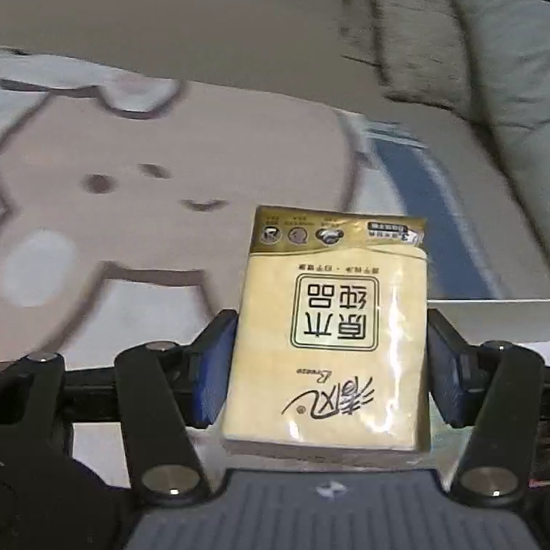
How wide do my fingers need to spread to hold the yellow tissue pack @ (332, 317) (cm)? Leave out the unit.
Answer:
4.7
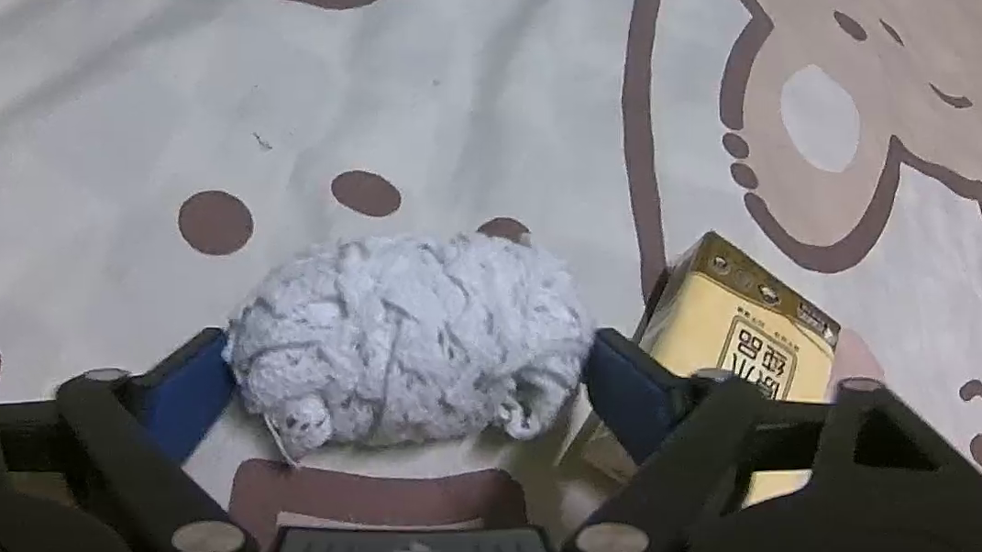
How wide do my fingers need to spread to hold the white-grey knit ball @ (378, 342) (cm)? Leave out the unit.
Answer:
4.4
